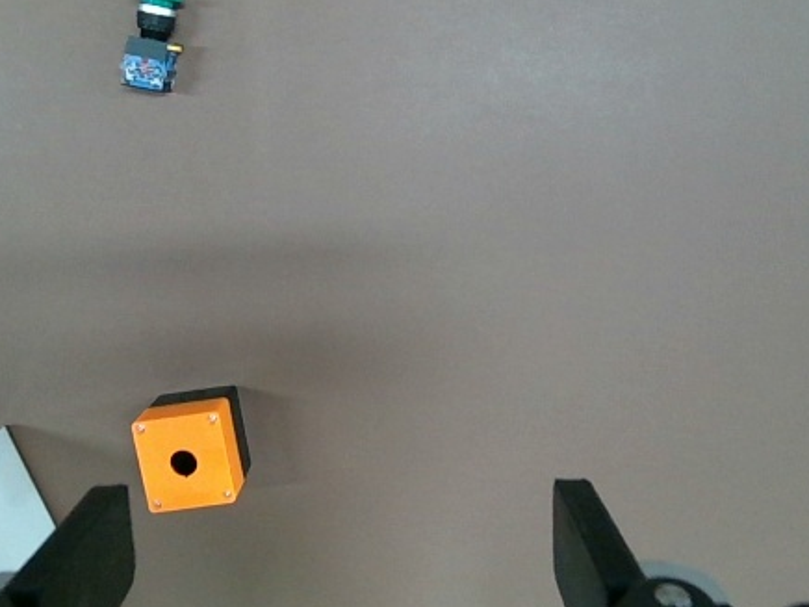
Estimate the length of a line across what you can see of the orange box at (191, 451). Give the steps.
Actual span ≈ 9.6 cm
Endpoints: (183, 392), (199, 506)
Span in pixels = √((199 − 183)² + (506 − 392)²) = 115 px
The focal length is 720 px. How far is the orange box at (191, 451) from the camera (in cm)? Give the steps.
Depth = focal length × actual span / span in pixels = 720 × 9.6 / 115 = 60.1 cm
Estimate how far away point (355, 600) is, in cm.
65.6
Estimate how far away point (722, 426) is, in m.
0.626
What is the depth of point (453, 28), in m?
0.585
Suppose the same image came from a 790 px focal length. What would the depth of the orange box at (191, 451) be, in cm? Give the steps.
Depth = focal length × actual span / span in pixels = 790 × 9.6 / 115 = 65.9 cm
